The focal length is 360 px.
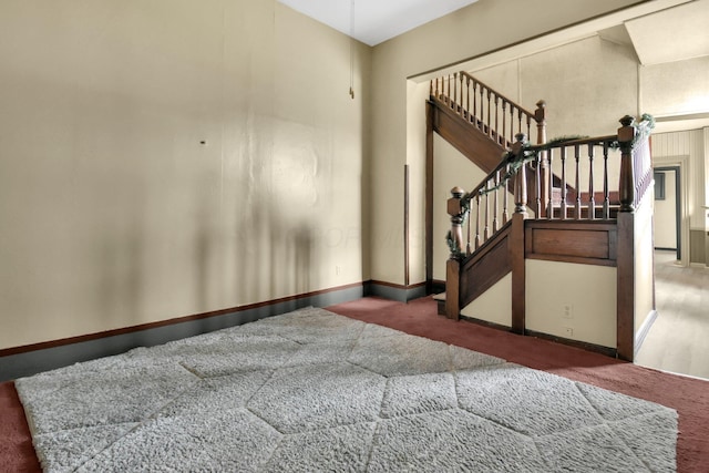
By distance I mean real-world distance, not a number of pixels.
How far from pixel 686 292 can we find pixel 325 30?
6205mm

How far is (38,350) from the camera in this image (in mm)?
2633

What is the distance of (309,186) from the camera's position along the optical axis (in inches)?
175

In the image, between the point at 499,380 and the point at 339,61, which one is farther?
the point at 339,61

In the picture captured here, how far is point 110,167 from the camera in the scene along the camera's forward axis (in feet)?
9.55

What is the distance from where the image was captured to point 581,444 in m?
1.78

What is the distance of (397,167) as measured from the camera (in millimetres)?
4961

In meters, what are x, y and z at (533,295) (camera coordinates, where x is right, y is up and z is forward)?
(1.70, -0.56, 3.43)

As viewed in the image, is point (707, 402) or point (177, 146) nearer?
point (707, 402)

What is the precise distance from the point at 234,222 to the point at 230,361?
1.46 metres

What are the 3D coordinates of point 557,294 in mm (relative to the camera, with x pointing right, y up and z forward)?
(1839, -521, 3266)

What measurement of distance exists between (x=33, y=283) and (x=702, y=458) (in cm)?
409

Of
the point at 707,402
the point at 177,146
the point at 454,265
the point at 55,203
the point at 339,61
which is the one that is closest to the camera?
the point at 707,402

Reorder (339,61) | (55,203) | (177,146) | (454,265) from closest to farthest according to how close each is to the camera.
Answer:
(55,203), (177,146), (454,265), (339,61)

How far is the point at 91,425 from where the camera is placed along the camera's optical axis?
1.94 m

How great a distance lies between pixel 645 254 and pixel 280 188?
375 cm

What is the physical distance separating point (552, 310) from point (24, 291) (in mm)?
4218

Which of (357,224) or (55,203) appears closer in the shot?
(55,203)

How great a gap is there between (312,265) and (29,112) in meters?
2.92

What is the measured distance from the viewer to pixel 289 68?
13.7ft

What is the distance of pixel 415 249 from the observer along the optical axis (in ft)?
16.6

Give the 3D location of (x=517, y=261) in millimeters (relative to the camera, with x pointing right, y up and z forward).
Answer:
(1583, -247, 3498)

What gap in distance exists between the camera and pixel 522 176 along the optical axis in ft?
11.7
